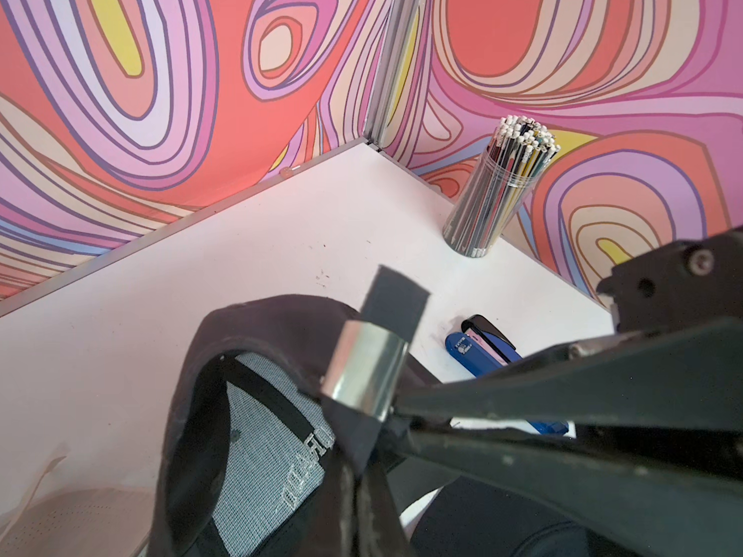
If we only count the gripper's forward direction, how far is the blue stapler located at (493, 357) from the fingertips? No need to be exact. 26cm.
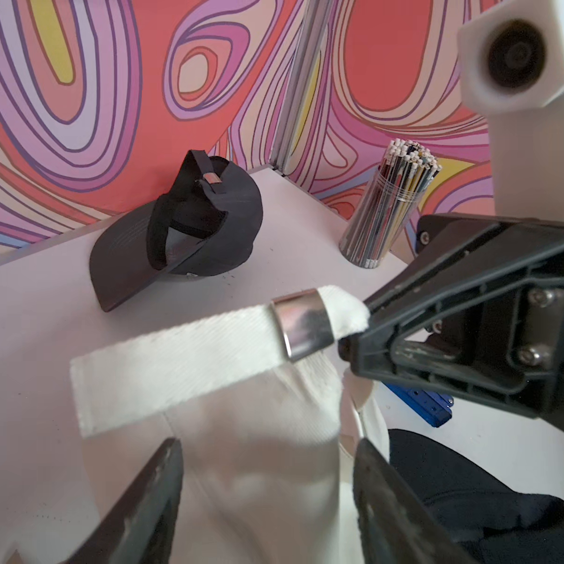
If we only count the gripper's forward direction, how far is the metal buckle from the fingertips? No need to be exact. 2cm.
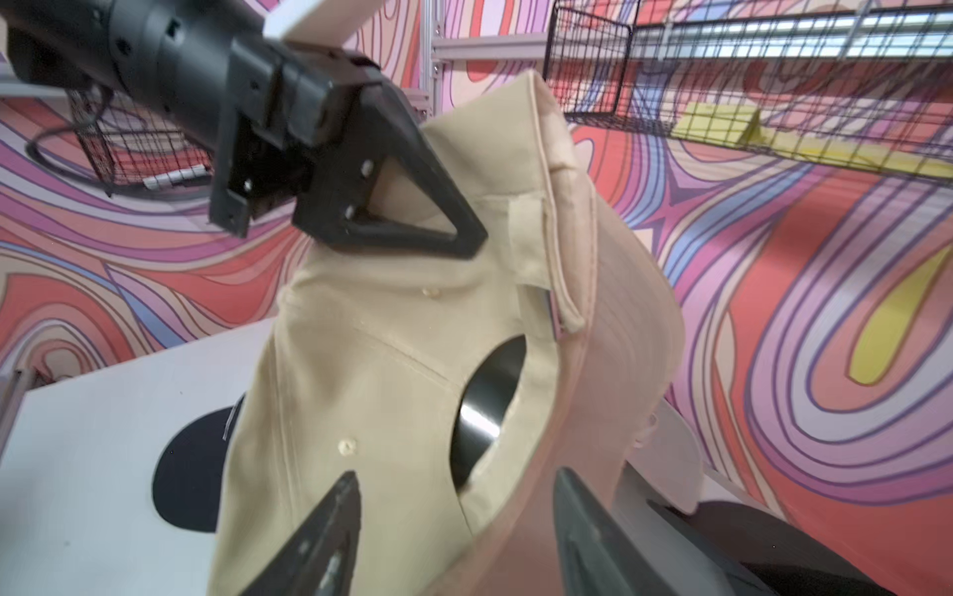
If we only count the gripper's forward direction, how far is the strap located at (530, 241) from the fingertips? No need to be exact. 6cm.
